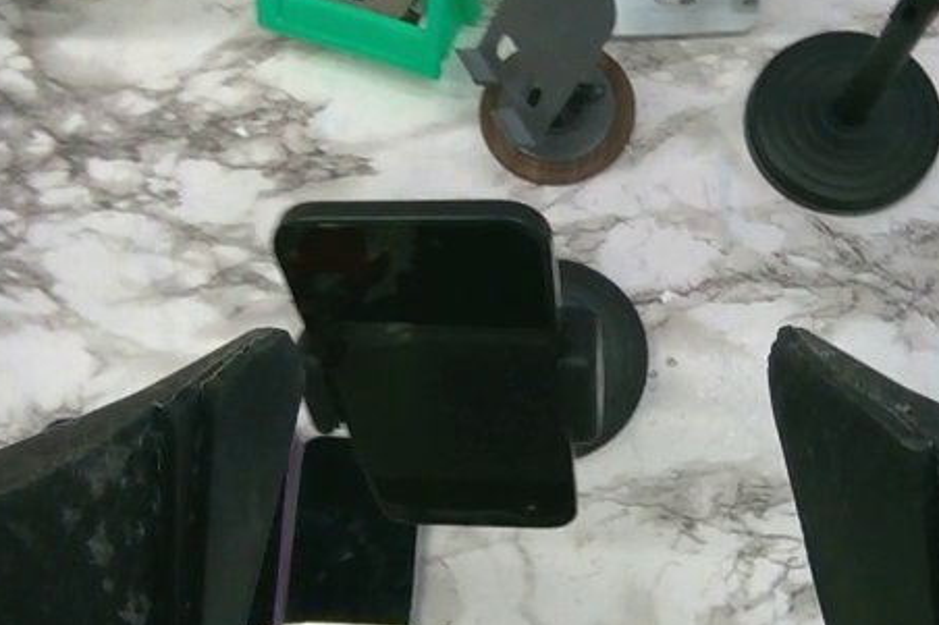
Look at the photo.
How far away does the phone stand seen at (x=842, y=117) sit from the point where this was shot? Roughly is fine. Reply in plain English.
46 cm or so.

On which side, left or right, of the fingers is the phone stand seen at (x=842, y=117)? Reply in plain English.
Right, judging by the image.

